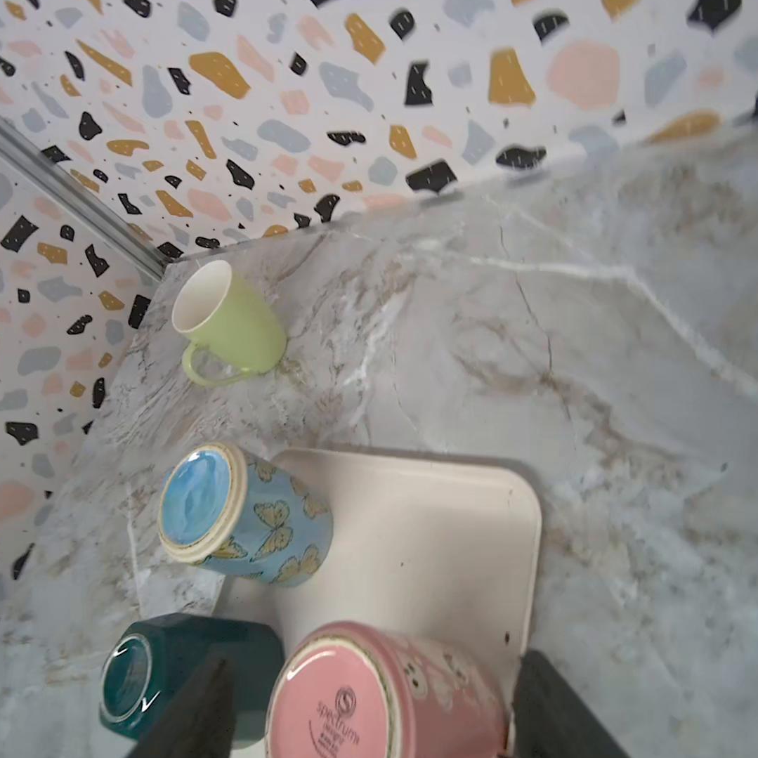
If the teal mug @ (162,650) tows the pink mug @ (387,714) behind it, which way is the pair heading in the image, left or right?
left
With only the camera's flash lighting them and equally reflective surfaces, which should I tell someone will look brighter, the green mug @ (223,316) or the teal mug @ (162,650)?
the teal mug
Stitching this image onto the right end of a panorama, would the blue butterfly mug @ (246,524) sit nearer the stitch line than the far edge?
yes
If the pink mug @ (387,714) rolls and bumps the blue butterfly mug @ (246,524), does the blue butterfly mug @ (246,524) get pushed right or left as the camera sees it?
left
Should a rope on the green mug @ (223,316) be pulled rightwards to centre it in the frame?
yes
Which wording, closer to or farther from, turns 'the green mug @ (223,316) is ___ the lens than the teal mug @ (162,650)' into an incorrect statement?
closer to
